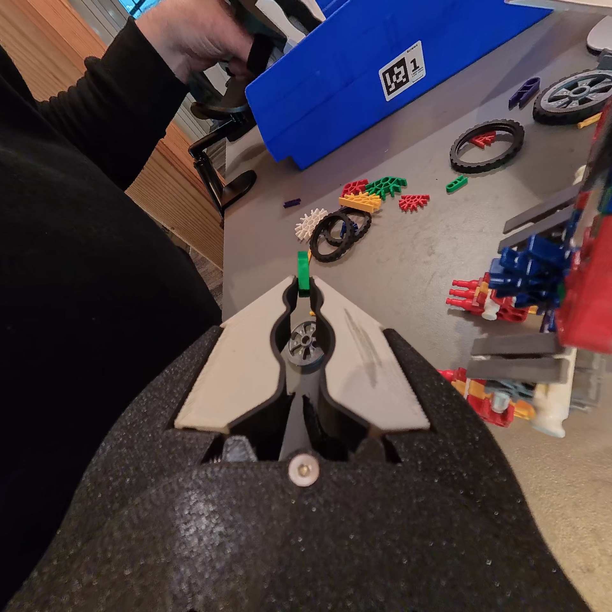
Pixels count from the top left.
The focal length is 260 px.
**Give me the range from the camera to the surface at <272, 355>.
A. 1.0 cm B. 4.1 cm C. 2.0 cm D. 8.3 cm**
D

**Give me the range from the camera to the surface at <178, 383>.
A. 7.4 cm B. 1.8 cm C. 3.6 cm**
A

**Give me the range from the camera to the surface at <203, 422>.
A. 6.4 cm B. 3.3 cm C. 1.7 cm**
A

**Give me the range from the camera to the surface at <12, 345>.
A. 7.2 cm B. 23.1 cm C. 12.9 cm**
C

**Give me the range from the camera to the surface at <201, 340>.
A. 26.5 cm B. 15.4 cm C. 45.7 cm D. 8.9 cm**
D

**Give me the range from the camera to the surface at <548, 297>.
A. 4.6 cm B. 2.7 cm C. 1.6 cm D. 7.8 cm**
D

